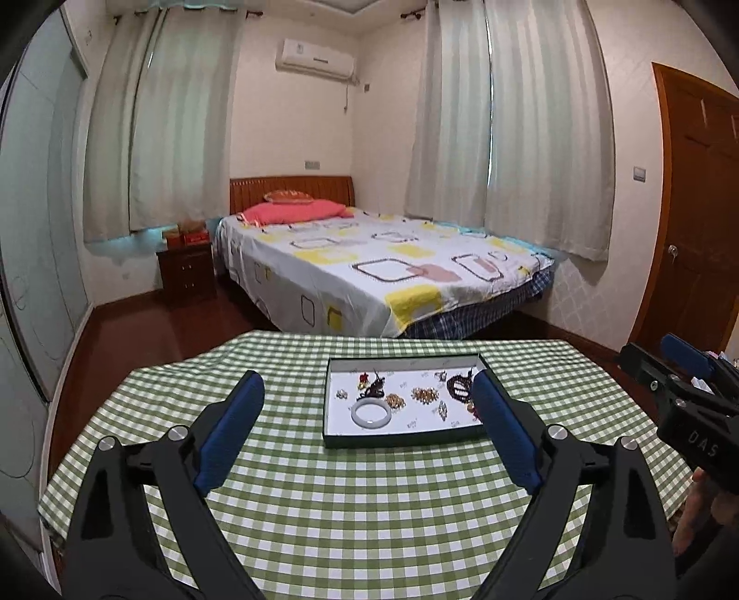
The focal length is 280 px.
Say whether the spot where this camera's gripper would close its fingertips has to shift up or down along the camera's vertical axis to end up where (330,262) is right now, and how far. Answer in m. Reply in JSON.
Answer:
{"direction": "up", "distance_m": 0.169}

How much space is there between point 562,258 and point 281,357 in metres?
1.795

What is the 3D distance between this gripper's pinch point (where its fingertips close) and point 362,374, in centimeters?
46.3

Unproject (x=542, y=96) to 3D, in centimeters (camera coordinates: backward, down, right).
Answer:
(-123.6, -130.8, 112.0)

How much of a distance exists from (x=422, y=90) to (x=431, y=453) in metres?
2.524

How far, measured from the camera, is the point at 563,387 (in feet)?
1.706

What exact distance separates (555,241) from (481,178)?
0.697 metres

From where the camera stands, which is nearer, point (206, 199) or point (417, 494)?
point (417, 494)

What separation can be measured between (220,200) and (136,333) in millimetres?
1304

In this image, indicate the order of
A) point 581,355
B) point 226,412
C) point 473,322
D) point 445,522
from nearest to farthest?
point 226,412
point 445,522
point 581,355
point 473,322

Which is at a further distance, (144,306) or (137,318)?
(144,306)

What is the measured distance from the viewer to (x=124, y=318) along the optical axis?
1.652 meters

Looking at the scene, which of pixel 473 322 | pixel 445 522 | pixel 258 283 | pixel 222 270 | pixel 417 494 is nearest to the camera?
pixel 445 522

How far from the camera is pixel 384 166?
266.4 centimetres

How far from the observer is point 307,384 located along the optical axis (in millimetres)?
543

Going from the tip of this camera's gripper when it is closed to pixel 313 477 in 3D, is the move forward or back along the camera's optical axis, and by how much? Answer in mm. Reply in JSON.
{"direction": "forward", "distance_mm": 214}

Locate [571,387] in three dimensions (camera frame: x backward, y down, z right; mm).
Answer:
(-513, 207, 466)

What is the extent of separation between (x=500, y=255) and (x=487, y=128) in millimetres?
1022

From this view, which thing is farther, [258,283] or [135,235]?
[135,235]

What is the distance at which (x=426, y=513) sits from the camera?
0.292m

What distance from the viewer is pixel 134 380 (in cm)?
45.8

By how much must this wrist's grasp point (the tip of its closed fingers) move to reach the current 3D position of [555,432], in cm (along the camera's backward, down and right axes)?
(6.2, 0.8, 5.9)

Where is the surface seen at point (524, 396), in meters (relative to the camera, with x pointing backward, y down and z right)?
(-0.504, 0.204, 0.323)

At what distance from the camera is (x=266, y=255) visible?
1.385m

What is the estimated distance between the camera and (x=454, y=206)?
6.692ft

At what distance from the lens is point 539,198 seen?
1.506 metres

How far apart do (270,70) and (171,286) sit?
2.227 metres
